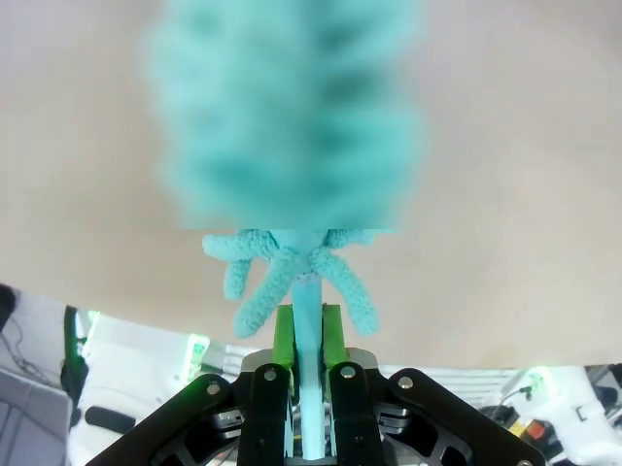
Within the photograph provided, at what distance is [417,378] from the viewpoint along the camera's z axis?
0.10 metres

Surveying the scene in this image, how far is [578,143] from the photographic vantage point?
7.38 inches

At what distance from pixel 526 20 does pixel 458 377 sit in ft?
2.12

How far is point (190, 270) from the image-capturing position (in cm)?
23.5

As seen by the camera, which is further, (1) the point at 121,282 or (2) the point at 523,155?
(1) the point at 121,282

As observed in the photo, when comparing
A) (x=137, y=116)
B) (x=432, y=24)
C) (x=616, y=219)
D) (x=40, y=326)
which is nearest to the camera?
(x=432, y=24)

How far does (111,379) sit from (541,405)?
779 mm

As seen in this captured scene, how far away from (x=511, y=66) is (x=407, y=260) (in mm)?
145

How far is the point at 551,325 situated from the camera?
31.0 centimetres

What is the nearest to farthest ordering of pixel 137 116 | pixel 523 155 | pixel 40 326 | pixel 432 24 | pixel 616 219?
pixel 432 24, pixel 137 116, pixel 523 155, pixel 616 219, pixel 40 326

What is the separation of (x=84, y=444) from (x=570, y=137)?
1.621ft

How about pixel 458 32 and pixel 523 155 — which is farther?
pixel 523 155

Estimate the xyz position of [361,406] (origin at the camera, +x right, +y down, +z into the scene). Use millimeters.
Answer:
(13, 46, 89)

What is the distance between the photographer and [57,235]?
211 millimetres

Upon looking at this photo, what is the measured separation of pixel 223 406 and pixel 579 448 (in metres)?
0.75

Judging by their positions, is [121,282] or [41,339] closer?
[121,282]

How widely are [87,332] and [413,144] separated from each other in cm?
48.3

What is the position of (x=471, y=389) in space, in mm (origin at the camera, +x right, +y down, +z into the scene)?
(345, 328, 666)

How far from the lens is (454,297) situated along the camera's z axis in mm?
268

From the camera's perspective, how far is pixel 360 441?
0.08 meters

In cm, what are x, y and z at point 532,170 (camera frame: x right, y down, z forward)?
(14.5, -4.6, 20.0)

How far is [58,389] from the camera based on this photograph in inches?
84.85

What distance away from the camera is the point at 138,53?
0.15 metres
